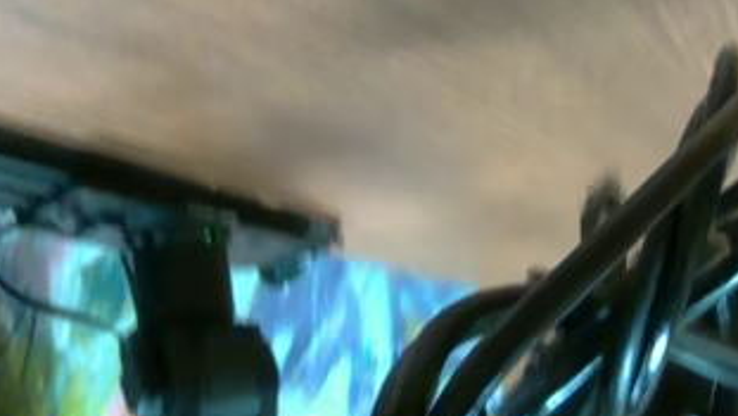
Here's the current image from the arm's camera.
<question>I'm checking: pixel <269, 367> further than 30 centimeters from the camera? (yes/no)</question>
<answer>yes</answer>
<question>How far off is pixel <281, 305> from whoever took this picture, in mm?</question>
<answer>roughly 1219 millimeters</answer>
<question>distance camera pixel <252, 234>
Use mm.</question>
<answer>roughly 567 millimeters</answer>
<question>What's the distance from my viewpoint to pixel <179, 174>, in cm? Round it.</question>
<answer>roughly 50 centimeters</answer>
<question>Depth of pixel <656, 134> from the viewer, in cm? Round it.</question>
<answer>roughly 58 centimeters</answer>
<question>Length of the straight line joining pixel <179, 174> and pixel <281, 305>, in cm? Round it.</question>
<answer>roughly 74 centimeters</answer>
